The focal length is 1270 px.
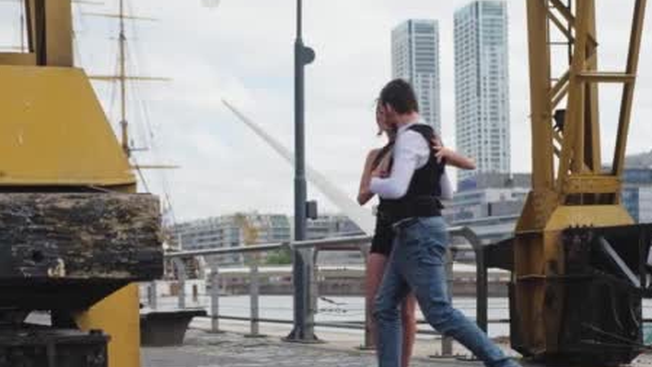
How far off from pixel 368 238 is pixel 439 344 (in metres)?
2.38

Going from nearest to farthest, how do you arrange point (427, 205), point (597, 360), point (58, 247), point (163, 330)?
point (58, 247), point (427, 205), point (597, 360), point (163, 330)

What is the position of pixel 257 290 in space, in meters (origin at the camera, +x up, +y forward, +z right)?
(-1.37, 16.18, -0.87)

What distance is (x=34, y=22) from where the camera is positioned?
309 cm

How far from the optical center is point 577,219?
10.1 metres

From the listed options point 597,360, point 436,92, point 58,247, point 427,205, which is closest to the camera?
point 58,247

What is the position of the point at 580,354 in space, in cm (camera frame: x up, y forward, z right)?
(-133, 973, 197)

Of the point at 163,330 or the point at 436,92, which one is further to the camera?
the point at 436,92

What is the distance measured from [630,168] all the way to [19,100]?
218 feet

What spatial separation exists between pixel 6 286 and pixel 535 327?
7916 mm

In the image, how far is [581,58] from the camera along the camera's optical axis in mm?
10361

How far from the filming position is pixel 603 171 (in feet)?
35.5

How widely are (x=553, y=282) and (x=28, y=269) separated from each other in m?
7.85

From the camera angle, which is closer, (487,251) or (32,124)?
(32,124)

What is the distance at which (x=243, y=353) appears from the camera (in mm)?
12183

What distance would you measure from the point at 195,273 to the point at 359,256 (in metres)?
9.16

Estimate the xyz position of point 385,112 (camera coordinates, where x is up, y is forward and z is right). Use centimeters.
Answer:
(39, 696, 33)

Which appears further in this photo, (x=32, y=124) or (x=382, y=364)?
(x=382, y=364)

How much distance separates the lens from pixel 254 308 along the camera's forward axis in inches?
625

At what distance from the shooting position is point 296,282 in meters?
15.1

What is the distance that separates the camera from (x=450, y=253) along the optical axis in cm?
1118

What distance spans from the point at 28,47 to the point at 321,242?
1116cm

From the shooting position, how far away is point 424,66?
174ft
